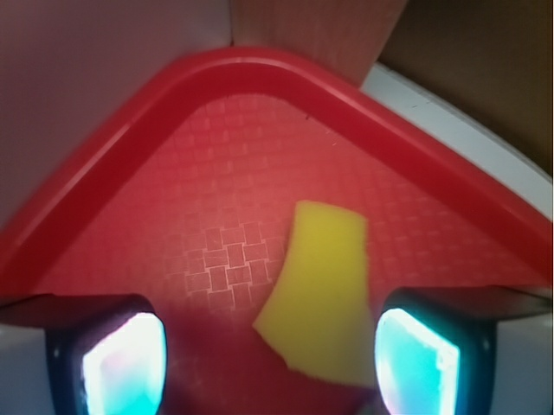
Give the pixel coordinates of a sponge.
column 320, row 290
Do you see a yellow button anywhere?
nope
